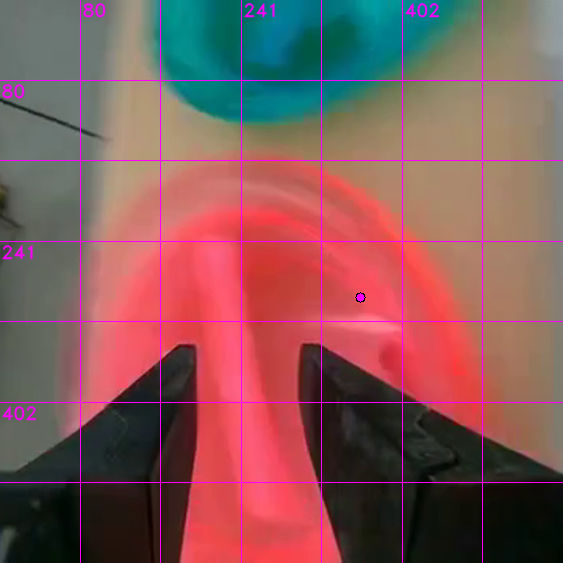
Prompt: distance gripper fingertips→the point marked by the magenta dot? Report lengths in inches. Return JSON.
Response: {"estimate_in": 2.4}

